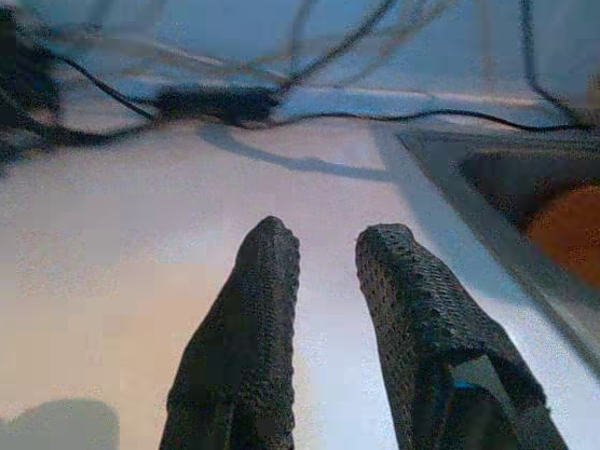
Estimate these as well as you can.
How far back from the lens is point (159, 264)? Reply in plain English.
I'd estimate 227 mm.

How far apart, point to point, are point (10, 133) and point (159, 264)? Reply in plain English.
~258 mm

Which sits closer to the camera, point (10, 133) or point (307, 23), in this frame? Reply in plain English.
Point (10, 133) is nearer.

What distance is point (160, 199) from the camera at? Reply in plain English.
I'd say 301 mm.

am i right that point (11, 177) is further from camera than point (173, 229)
Yes.

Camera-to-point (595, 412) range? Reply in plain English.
154 mm.

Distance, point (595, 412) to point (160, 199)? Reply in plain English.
About 263 mm, straight-line.

